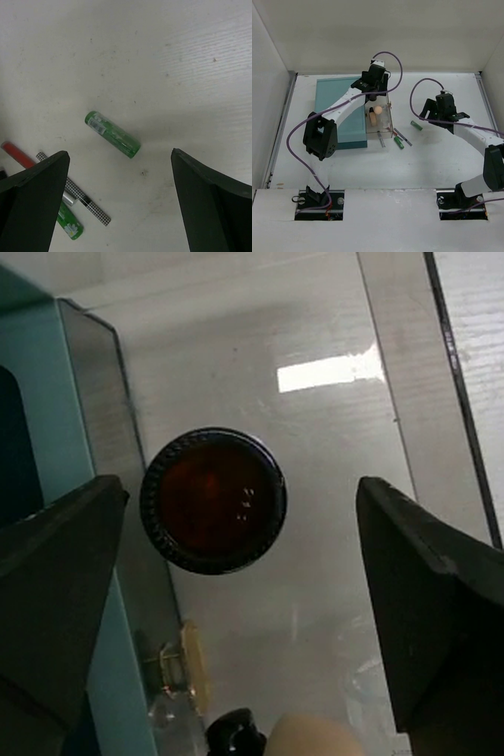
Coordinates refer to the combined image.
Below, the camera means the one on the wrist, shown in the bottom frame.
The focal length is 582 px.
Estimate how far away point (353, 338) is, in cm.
30.0
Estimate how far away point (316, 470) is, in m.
0.299
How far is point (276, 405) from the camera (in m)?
0.301
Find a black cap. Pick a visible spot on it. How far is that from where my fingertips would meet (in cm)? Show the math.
Where the fingertips would meet: at (247, 489), depth ≈ 14.9 cm
Black cap: at (233, 740), depth ≈ 18.9 cm
Ahead = object depth - fingertip depth = 18.9 - 14.9 = 4.0 cm
Right of the fingertips ≈ -0.6 cm
Down from the fingertips ≈ 8.7 cm
Total distance = √(ahead² + right² + down²) = √(4.0² + (-0.6)² + 8.7²) = 9.6 cm
